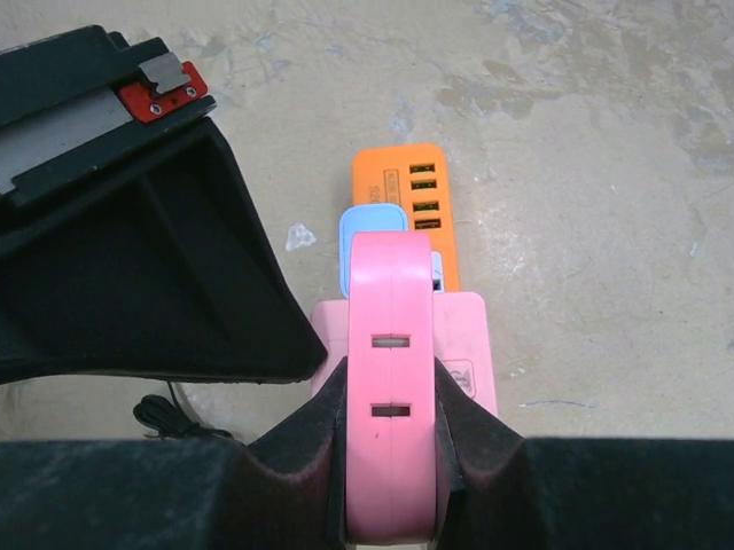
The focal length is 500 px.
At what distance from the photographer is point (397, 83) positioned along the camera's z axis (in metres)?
0.313

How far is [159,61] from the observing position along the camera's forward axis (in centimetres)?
10.6

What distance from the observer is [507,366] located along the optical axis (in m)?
0.245

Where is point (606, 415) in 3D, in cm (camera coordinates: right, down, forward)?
(11.6, 6.8, 23.2)

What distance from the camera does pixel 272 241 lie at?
28.2 cm

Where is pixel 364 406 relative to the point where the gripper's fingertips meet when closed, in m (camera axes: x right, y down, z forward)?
(-0.008, -0.004, -0.057)

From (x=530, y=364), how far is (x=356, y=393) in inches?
6.92

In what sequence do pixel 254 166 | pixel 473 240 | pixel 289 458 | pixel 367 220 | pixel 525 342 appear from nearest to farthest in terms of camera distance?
pixel 289 458 → pixel 367 220 → pixel 525 342 → pixel 473 240 → pixel 254 166

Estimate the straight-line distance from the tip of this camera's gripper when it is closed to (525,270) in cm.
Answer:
14.1

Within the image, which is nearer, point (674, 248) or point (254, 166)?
point (674, 248)

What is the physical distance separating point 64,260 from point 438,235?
0.532 feet

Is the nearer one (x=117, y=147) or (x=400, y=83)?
(x=117, y=147)

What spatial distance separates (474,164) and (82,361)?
0.766 feet

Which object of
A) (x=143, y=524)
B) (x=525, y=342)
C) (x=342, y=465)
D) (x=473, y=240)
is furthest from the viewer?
(x=473, y=240)

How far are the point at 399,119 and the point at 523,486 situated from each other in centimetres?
28.4

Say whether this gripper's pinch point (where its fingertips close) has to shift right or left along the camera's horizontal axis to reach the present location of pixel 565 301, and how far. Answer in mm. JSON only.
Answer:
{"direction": "right", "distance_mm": 96}

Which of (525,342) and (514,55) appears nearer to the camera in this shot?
(525,342)

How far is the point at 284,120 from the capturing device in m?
0.311

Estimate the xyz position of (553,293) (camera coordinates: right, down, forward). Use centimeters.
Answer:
(9.8, 1.0, 25.5)

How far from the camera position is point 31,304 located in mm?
100

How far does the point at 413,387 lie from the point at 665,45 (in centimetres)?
32.5

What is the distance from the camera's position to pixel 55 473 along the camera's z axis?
3.5 centimetres

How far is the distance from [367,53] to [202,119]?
0.235m

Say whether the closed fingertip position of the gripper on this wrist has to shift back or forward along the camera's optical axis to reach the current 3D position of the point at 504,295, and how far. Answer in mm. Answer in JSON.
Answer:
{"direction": "forward", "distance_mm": 110}

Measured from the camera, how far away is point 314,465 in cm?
7.2

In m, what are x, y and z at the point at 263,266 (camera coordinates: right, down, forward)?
(-0.029, -0.002, 0.141)

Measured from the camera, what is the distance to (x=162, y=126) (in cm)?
10.8
